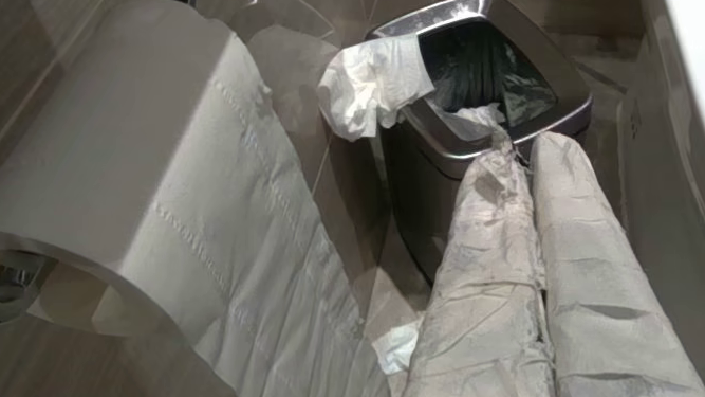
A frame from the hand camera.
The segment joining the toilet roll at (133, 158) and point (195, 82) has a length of 3.6 cm.
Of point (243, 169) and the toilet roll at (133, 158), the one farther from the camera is point (243, 169).
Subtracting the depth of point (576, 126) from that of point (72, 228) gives -41.0 cm.
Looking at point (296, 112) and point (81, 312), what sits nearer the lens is point (81, 312).
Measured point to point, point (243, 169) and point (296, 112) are 33.0 cm apart.
